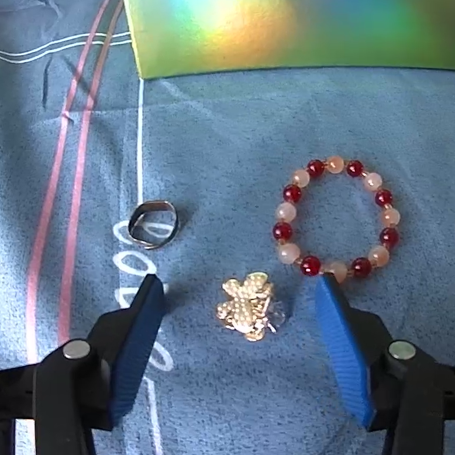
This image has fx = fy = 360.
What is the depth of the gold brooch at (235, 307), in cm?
12.7
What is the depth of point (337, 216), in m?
0.149
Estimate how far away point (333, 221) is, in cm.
14.8
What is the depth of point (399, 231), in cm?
14.3
